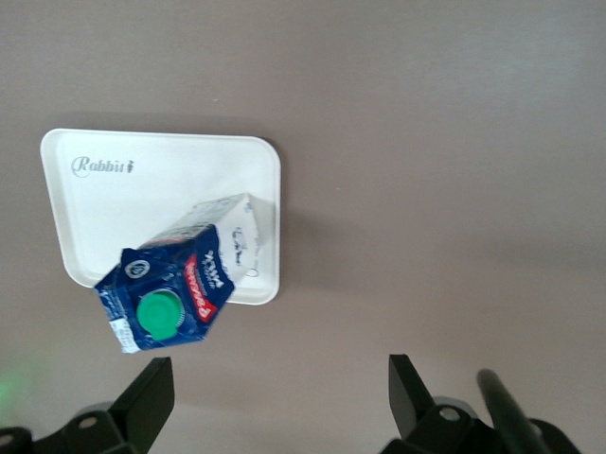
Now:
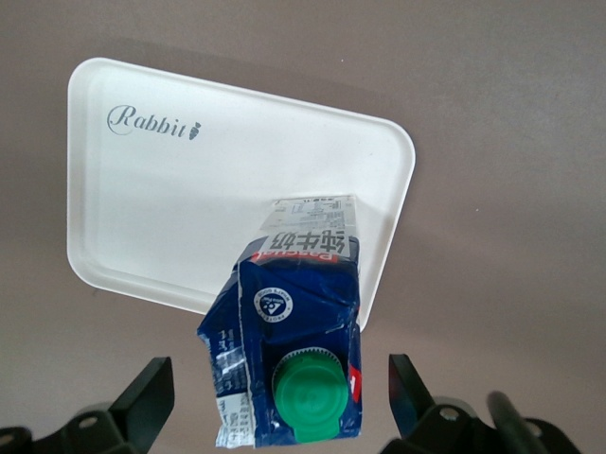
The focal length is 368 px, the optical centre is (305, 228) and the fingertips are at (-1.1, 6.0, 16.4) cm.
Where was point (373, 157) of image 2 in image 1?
[254, 164]
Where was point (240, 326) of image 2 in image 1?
[114, 282]
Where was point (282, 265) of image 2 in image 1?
[149, 247]
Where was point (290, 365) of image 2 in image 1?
[145, 299]
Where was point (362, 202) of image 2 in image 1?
[254, 197]
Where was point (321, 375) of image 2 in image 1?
[161, 303]
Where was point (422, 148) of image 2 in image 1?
[289, 152]
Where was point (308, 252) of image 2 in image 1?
[169, 237]
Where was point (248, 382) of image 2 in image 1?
[123, 311]
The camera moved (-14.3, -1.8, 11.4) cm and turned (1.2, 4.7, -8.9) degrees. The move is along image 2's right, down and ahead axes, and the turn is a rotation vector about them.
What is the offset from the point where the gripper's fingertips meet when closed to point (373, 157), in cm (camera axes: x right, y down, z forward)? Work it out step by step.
Same point in image 1: (254, 164)
Lens distortion: small
With the camera's turn undone = (254, 164) rotated by (-1.2, -4.7, 8.9) degrees = (233, 162)
Disparity in x = 233 - 373 = -140 px
Pixels from centre = 233 - 305 = -72 px
Depth = (focal length * move right - pixels from centre * move ahead) / disparity = (368 * (-14.3) - (-72) * 11.4) / (-140) = (-5262.4 - (-820.8)) / (-140) = -4441.6 / (-140) = 31.7 cm
Right of the camera = (x - centre x) * depth / focal length = (373 - 305) * 31.7 / 368 = 5.9 cm
Down from the camera = (y - centre y) * depth / focal length = (157 - 228) * 31.7 / 368 = -6.1 cm
From the fingertips = (right, down, depth) - fingertips = (5.9, -6.1, 31.7) - (-1.1, 6.0, 16.4) = (7.0, -12.1, 15.3) cm
Between the fingers? no
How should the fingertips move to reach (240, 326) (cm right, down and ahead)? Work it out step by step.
Same point in image 1: (114, 282)
Lens distortion: small
With the camera's turn undone = (114, 282) rotated by (-1.2, -4.7, 8.9) degrees = (66, 258)
Disparity in x = 66 - 240 = -174 px
Pixels from centre = 66 - 305 = -239 px
Depth = (focal length * move right - pixels from centre * move ahead) / disparity = (368 * (-14.3) - (-239) * 11.4) / (-174) = (-5262.4 - (-2724.6)) / (-174) = -2537.8 / (-174) = 14.6 cm
Right of the camera = (x - centre x) * depth / focal length = (240 - 305) * 14.6 / 368 = -2.6 cm
Down from the camera = (y - centre y) * depth / focal length = (326 - 228) * 14.6 / 368 = 3.9 cm
From the fingertips = (right, down, depth) - fingertips = (-2.6, 3.9, 14.6) - (-1.1, 6.0, 16.4) = (-1.5, -2.1, -1.8) cm
Between the fingers? no
